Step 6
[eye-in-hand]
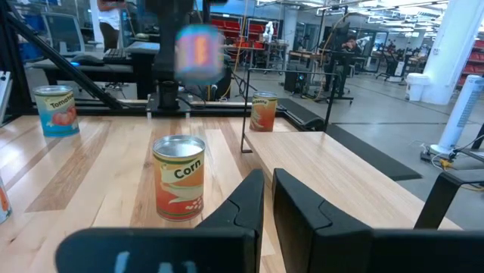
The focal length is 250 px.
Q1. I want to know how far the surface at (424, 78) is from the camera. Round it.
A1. It's 4.6m away.

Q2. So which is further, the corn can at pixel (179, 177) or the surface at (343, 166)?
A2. The surface at (343, 166), by depth.

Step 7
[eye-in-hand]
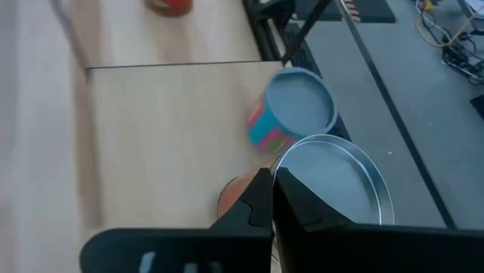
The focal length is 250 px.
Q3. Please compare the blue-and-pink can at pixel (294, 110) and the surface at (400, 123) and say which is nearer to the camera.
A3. It's the blue-and-pink can at pixel (294, 110).

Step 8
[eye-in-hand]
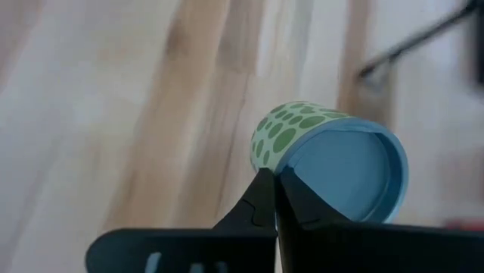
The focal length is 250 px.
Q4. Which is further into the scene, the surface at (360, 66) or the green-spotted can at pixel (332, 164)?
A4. The surface at (360, 66), by depth.

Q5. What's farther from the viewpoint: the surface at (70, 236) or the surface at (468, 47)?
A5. The surface at (468, 47), by depth.

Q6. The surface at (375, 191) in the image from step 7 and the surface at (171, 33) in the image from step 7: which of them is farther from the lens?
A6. The surface at (171, 33) in the image from step 7 is further.

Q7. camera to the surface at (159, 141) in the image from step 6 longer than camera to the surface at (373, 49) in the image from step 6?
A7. No.

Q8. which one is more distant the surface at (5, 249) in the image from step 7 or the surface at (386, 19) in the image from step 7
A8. The more distant is the surface at (386, 19) in the image from step 7.

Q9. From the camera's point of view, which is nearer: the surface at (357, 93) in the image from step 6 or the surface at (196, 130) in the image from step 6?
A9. The surface at (196, 130) in the image from step 6 is nearer the lens.

